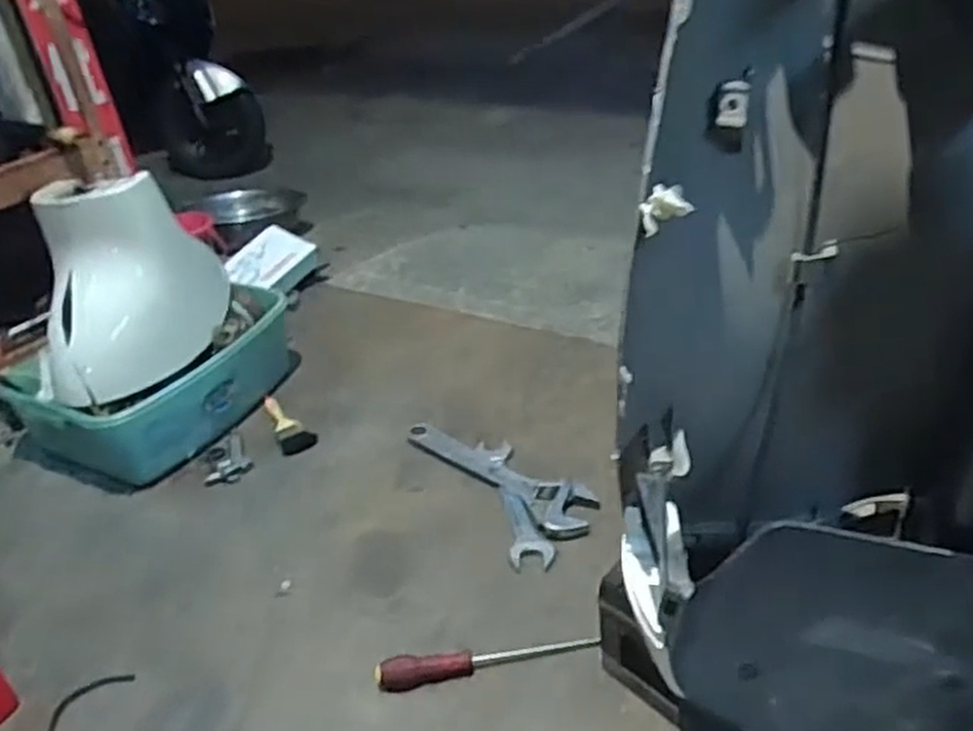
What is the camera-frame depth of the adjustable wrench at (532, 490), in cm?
123.6
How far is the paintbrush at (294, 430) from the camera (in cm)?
140.7
